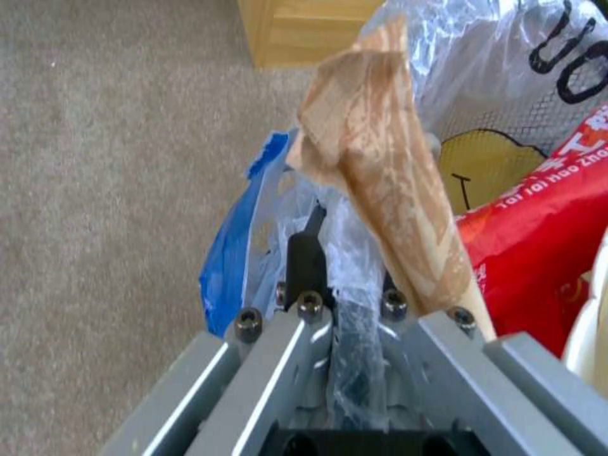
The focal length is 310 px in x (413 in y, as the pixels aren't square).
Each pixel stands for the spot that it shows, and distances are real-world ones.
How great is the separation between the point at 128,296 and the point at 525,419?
1.434ft

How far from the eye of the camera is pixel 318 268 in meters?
0.114

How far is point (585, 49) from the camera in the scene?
0.176 m

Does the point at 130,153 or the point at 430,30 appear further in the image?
the point at 130,153

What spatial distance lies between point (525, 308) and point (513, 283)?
0.015 metres

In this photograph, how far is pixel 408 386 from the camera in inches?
3.80

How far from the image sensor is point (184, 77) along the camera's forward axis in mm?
534

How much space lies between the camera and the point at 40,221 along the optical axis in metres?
0.397

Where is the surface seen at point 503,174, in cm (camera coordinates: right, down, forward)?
(13.6, -2.8, 20.8)

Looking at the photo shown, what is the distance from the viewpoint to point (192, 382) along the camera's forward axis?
75mm

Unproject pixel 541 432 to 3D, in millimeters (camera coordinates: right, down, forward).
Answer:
(47, 30, 60)

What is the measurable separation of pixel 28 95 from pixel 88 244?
0.659 ft

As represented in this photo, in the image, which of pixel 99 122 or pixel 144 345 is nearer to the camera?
pixel 144 345

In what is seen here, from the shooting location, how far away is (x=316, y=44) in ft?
1.962

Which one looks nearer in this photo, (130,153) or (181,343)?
(181,343)

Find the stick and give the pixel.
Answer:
(380, 184)

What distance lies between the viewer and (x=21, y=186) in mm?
403

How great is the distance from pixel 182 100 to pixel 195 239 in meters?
0.192
